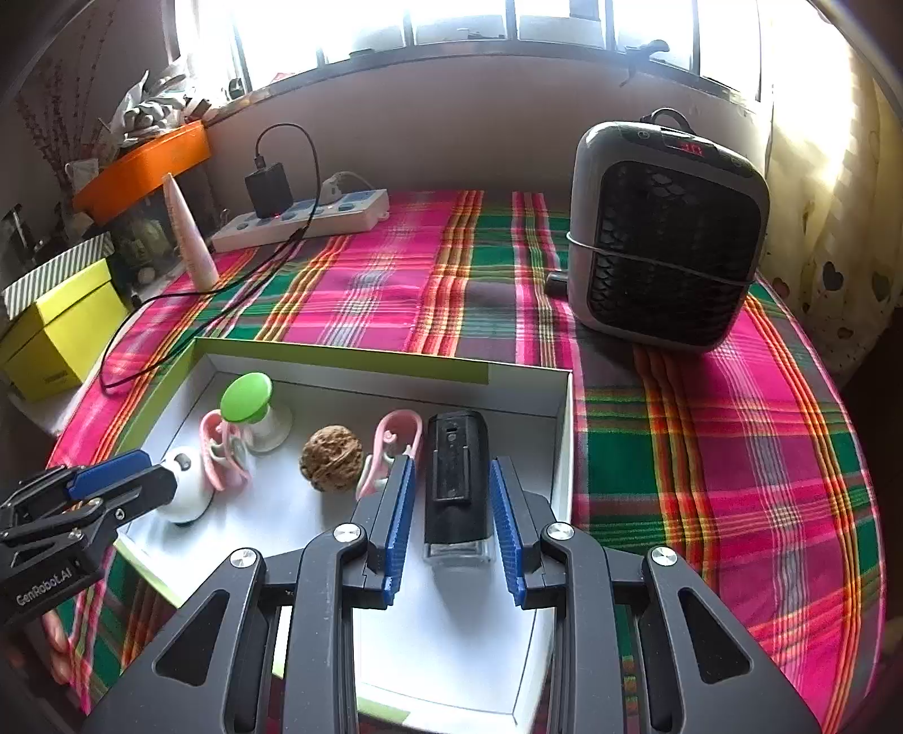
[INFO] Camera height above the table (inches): 5.8
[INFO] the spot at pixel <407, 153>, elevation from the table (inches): 2.0
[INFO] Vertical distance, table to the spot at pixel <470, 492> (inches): 0.9
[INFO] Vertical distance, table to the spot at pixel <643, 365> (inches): 0.0
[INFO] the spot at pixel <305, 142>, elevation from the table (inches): 3.8
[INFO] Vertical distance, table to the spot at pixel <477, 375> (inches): 1.1
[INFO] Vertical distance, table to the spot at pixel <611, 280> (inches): 1.8
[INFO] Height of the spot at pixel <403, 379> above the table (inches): 0.8
